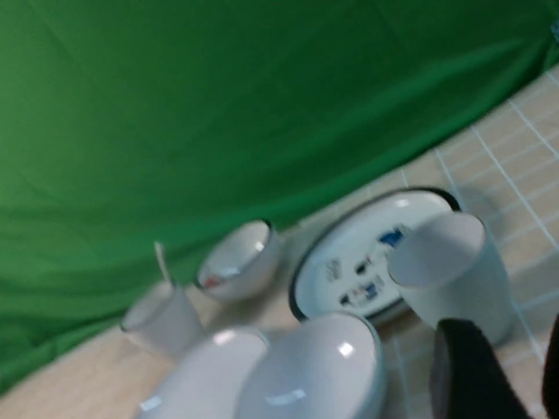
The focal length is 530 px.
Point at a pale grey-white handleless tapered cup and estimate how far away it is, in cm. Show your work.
Pixel: (465, 294)
Edges: (414, 310), (501, 259)
Apparent size = √((501 - 414)² + (310 - 259)²) = 101 px
Physical size ≈ 6.7 cm
Distance = focal length × physical size / apparent size = 530 × 6.7 / 101 = 35.2 cm
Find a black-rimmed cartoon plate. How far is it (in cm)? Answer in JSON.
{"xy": [341, 283], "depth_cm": 53.5}
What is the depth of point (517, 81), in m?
0.622
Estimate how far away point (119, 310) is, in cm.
81.1
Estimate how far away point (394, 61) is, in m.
0.611
